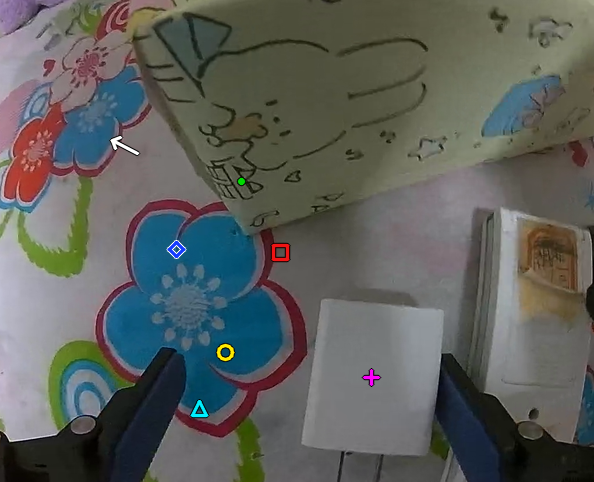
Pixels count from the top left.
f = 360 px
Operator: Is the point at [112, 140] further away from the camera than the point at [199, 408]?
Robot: yep
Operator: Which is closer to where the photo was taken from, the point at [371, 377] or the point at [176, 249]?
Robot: the point at [371, 377]
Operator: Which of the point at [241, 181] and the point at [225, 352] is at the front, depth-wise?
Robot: the point at [241, 181]
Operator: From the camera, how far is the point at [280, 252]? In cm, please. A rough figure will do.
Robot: 13 centimetres
